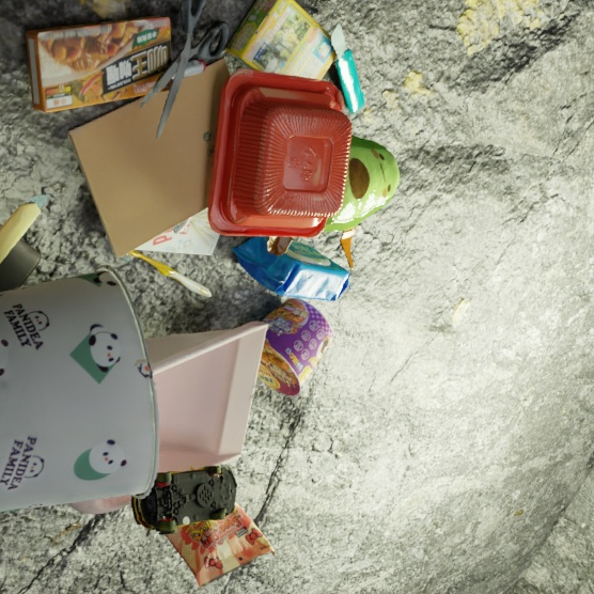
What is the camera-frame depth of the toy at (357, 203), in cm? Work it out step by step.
Edges: (371, 140), (276, 256)
True span across the line of sight ≈ 18.7 cm
Span in pixels = √((371 − 276)² + (256 − 140)²) = 150 px
Focal length ≈ 980 px
Depth = focal length × true span / span in pixels = 980 × 18.7 / 150 = 122.2 cm
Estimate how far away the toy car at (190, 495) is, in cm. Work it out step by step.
Edges: (132, 512), (236, 483)
True span across the line of sight ≈ 13.2 cm
Span in pixels = √((236 − 132)² + (512 − 483)²) = 108 px
Depth = focal length × true span / span in pixels = 980 × 13.2 / 108 = 119.8 cm
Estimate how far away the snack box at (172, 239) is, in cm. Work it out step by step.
Edges: (134, 249), (208, 210)
True span across the line of sight ≈ 9.6 cm
Span in pixels = √((208 − 134)² + (249 − 210)²) = 84 px
Depth = focal length × true span / span in pixels = 980 × 9.6 / 84 = 112.0 cm
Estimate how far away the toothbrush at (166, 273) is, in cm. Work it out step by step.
Edges: (131, 251), (211, 296)
True span across the line of sight ≈ 11.0 cm
Span in pixels = √((211 − 131)² + (296 − 251)²) = 92 px
Depth = focal length × true span / span in pixels = 980 × 11.0 / 92 = 117.2 cm
